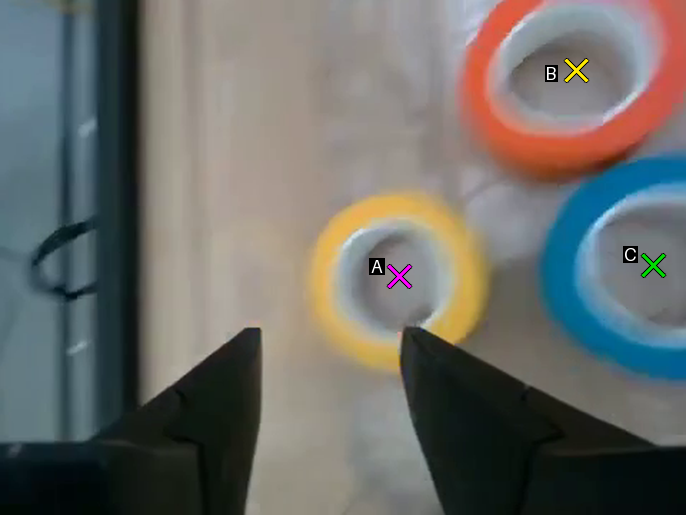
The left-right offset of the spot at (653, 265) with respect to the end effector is 10cm to the right.
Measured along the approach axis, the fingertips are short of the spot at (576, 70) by 7cm.
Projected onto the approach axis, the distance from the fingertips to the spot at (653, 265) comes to 4cm.
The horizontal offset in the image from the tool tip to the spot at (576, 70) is 9cm to the right.
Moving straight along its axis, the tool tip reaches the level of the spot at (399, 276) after 7cm.
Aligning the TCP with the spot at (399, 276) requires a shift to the right.
